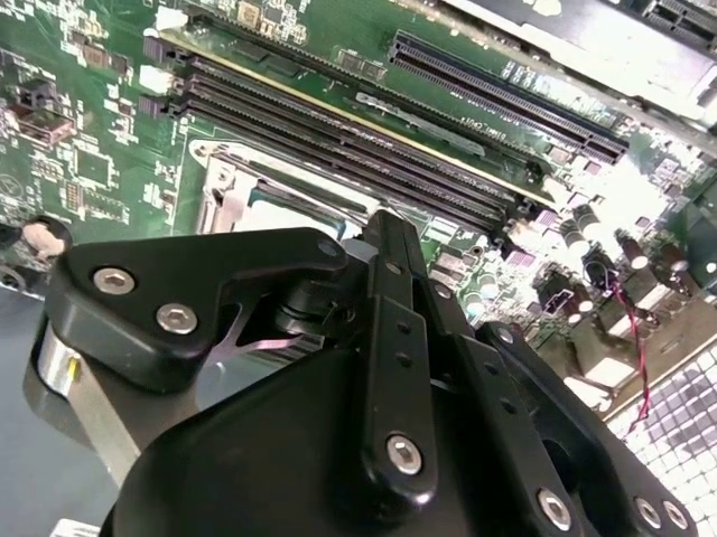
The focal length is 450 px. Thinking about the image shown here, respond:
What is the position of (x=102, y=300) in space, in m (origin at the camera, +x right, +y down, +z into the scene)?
(-0.039, 0.005, 0.067)

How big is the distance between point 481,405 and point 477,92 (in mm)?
110

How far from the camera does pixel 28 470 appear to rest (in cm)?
18.3

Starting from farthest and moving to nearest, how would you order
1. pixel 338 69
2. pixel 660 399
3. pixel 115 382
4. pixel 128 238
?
1. pixel 128 238
2. pixel 660 399
3. pixel 338 69
4. pixel 115 382

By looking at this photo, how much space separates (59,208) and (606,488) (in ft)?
0.79

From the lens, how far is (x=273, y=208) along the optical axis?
18.8cm

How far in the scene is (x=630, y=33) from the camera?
83mm

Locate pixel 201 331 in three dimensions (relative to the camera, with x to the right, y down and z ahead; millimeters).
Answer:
(-25, 11, 72)

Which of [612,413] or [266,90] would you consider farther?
[612,413]

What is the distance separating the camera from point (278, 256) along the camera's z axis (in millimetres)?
99

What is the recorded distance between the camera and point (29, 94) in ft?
0.56

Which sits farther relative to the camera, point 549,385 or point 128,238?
point 128,238

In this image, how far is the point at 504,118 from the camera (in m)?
0.16

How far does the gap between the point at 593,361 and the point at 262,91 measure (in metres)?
0.18

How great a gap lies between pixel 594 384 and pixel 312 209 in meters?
0.15

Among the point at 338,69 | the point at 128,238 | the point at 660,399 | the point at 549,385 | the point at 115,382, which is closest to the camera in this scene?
the point at 115,382

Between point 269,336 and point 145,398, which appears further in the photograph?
point 269,336

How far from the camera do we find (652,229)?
0.18m

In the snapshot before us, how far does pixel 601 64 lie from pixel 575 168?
0.09 metres

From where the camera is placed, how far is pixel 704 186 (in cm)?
16.8

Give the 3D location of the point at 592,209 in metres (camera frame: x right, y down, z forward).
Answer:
(0.096, -0.023, 0.180)

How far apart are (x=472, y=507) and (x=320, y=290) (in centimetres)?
5.6

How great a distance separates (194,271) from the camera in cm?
8.3
